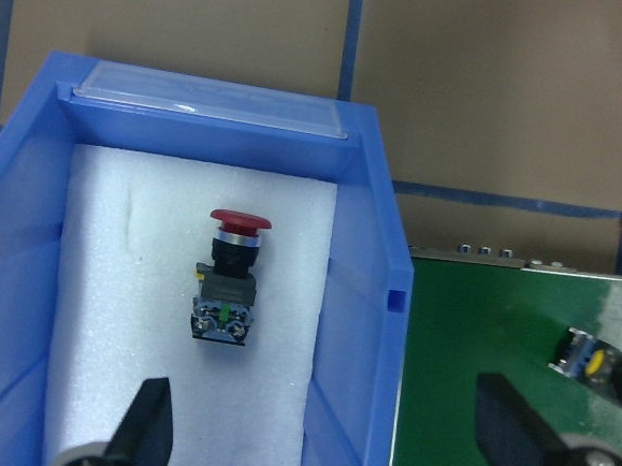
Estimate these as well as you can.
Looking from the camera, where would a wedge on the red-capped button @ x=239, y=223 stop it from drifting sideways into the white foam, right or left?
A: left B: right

A

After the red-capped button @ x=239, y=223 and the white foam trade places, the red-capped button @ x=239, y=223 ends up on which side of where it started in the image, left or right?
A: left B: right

A

